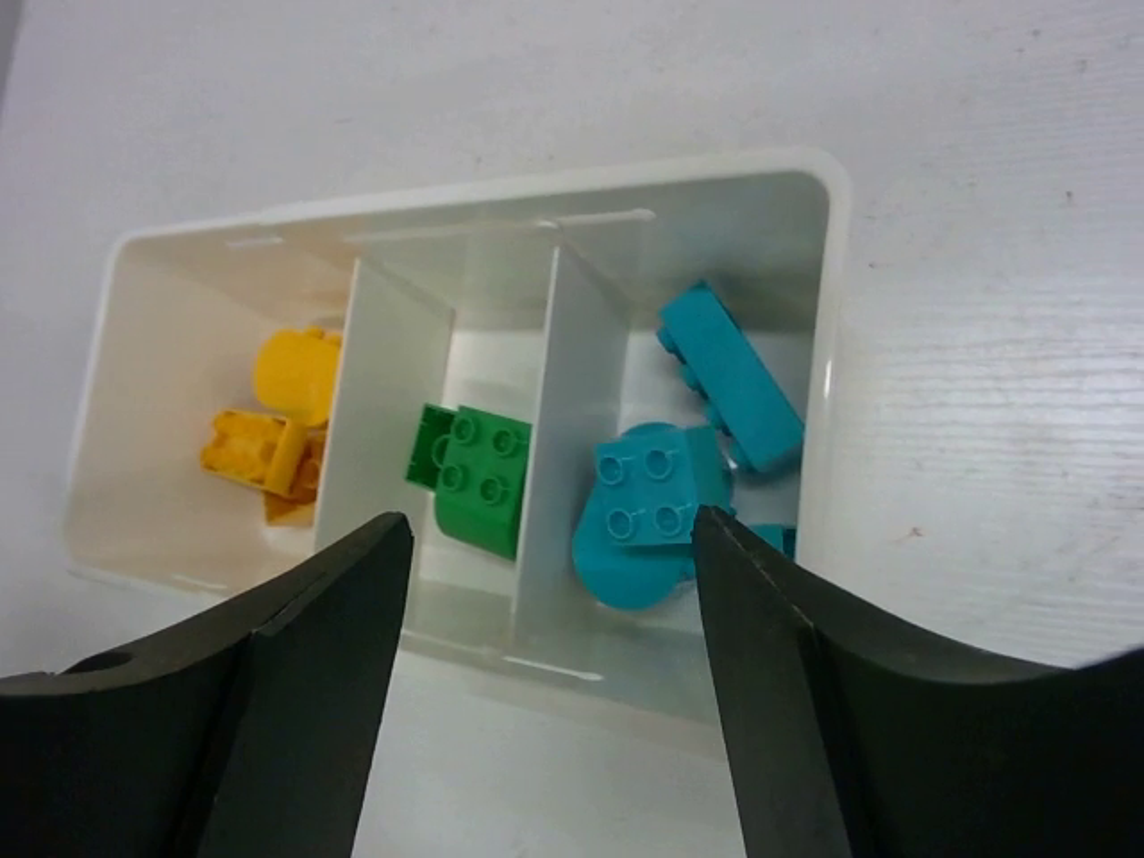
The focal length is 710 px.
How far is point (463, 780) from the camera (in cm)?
28.9
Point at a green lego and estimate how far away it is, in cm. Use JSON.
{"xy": [478, 499], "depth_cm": 23.1}
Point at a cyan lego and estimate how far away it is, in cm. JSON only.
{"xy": [724, 370], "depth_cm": 22.5}
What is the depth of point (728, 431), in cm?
22.5
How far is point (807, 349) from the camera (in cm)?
24.5
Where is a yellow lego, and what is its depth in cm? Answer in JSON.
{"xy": [256, 447], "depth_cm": 30.5}
